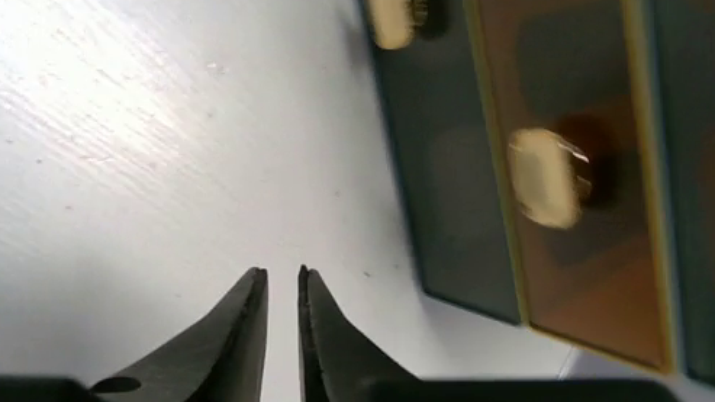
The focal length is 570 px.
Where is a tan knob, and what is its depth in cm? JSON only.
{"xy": [398, 3], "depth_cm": 26.5}
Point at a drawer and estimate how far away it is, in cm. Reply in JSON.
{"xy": [553, 15], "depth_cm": 21.1}
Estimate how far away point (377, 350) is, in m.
0.092
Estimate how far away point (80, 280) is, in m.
0.262
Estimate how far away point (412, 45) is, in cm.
28.5
